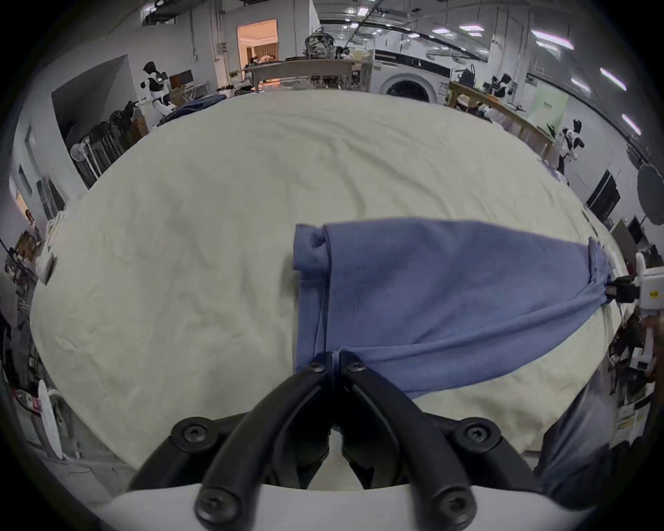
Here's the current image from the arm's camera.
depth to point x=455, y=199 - 21.4 centimeters
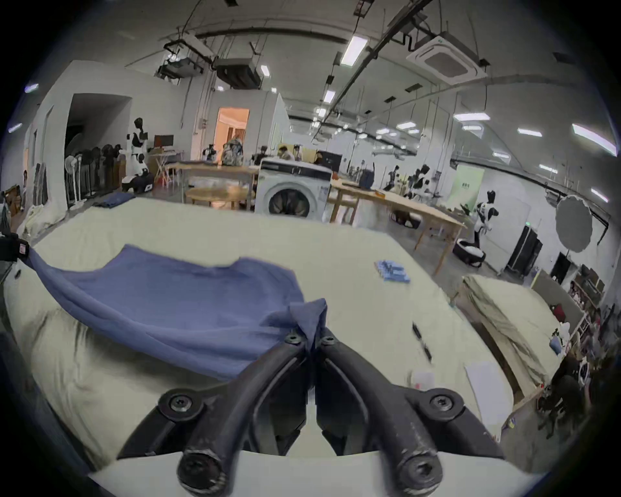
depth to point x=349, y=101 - 572.4 centimeters
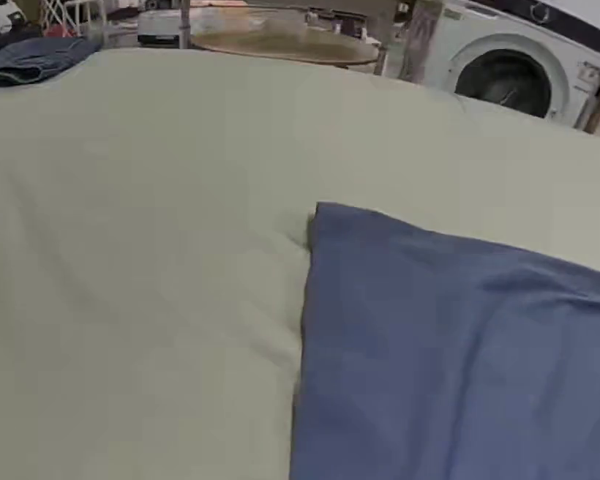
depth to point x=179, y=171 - 40.2 centimeters
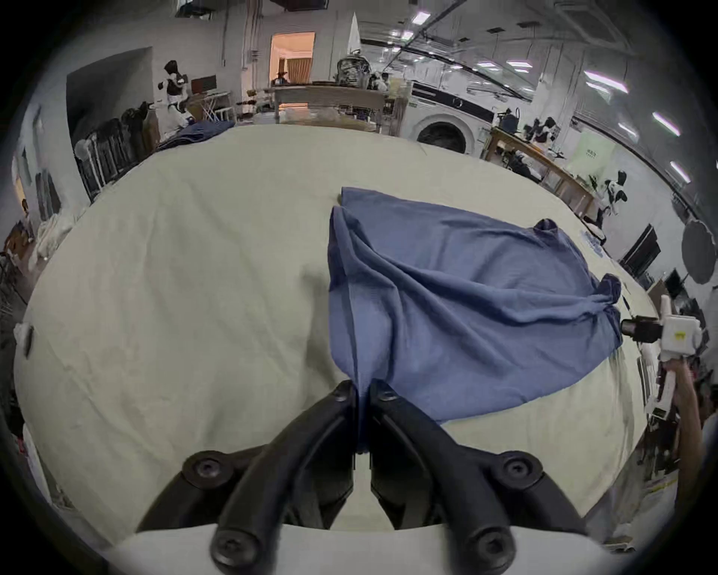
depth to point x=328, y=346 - 17.6 centimeters
